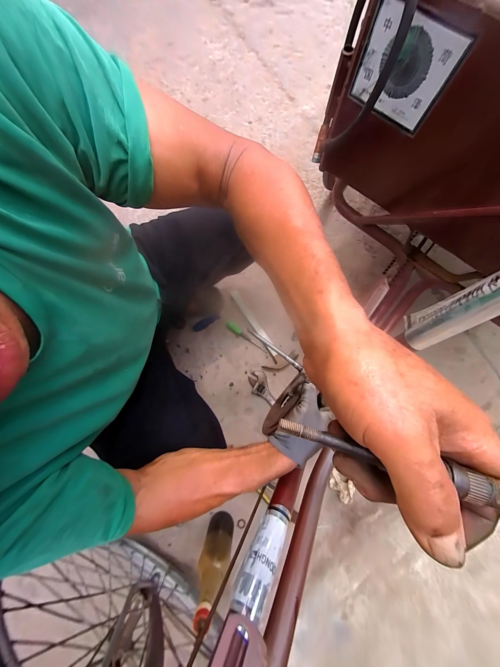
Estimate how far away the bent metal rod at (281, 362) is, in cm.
76.6
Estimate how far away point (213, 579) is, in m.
0.492
